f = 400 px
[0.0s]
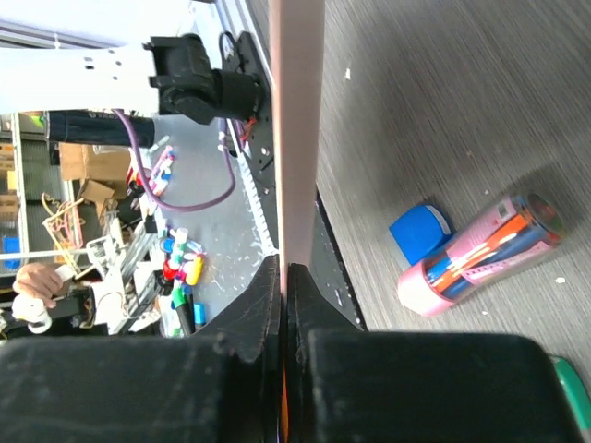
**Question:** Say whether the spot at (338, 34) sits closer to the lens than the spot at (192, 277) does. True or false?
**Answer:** True.

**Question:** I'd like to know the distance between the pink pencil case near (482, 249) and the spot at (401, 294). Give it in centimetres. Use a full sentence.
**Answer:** The spot at (401, 294) lies at a distance from the pink pencil case near (482, 249) of about 8.4cm.

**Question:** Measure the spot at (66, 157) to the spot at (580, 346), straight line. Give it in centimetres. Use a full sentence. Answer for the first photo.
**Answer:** The Euclidean distance from the spot at (66, 157) to the spot at (580, 346) measures 328.6cm.

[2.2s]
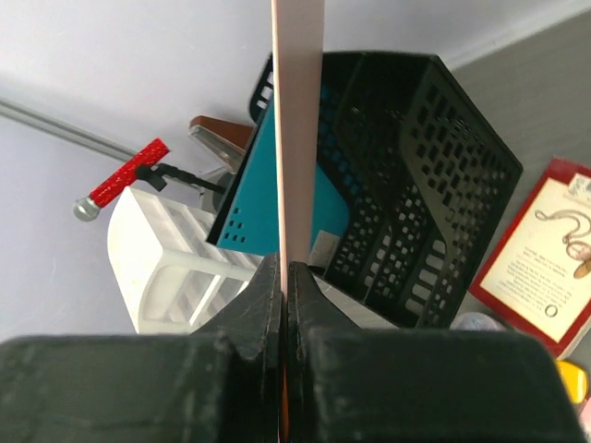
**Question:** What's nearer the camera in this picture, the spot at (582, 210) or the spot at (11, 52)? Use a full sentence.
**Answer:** Between the spot at (582, 210) and the spot at (11, 52), the lens is nearest to the spot at (582, 210).

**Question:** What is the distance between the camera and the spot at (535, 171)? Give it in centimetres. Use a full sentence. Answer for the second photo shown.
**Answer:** The spot at (535, 171) has a depth from the camera of 52.2cm.

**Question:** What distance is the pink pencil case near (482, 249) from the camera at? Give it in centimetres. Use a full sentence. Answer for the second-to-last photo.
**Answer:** The distance from the camera to the pink pencil case near (482, 249) is 27.0cm.

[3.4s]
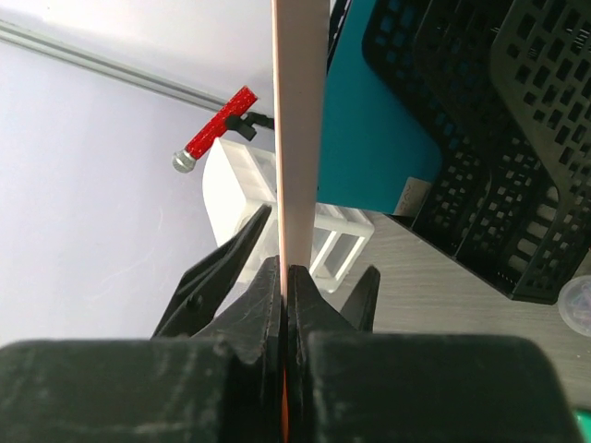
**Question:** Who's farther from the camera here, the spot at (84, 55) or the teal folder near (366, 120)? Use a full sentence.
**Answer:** Of the pair the spot at (84, 55) and the teal folder near (366, 120), the one farther out is the spot at (84, 55).

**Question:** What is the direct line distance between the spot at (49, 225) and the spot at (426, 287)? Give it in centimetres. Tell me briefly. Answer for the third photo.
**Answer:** Straight-line distance, the spot at (49, 225) to the spot at (426, 287): 73.1cm.

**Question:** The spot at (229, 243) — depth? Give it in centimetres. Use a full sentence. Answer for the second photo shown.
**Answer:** The depth at the spot at (229, 243) is 45.8cm.

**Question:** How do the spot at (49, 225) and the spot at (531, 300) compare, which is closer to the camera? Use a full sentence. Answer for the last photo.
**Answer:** Out of the spot at (49, 225) and the spot at (531, 300), closest to the camera is the spot at (531, 300).

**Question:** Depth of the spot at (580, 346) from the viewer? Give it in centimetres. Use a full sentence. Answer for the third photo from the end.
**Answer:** Looking through the camera, the spot at (580, 346) is about 26.4cm away.

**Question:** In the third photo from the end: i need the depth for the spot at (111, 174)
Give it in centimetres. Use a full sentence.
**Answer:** The camera sees the spot at (111, 174) at a depth of 308.5cm.

